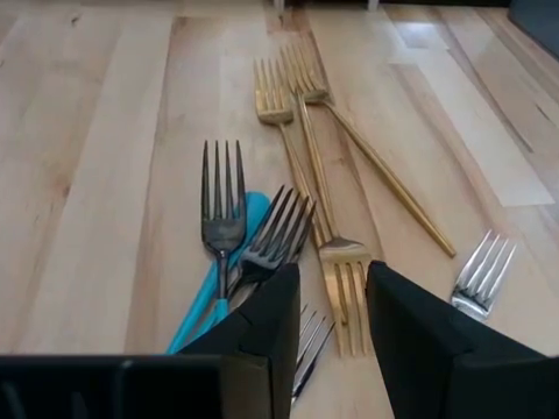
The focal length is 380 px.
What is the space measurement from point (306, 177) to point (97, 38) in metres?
0.245

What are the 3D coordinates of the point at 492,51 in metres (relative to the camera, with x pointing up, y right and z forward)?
(0.163, 0.220, 0.376)

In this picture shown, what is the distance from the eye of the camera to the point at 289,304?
7.8cm

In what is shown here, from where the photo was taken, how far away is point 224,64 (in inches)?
13.12

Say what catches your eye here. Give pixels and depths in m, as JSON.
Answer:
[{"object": "dark forks", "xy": [226, 215], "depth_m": 0.225}, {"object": "blue handle", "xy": [197, 306], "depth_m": 0.187}]

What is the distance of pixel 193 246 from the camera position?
0.215 m

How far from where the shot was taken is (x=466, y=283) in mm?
206

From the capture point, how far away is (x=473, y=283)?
8.11 inches

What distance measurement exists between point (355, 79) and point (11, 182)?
267 mm

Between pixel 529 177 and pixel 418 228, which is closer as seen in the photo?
pixel 418 228

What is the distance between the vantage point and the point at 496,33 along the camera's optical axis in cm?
40.3

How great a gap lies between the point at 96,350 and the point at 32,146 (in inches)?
6.19

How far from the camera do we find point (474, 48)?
0.379 m

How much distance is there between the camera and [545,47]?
38.9 centimetres

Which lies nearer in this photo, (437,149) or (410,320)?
(410,320)

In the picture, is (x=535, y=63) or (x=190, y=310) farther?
(x=535, y=63)

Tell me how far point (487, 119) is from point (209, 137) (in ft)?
0.741

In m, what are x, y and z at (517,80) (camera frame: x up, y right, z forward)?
(0.122, 0.226, 0.344)
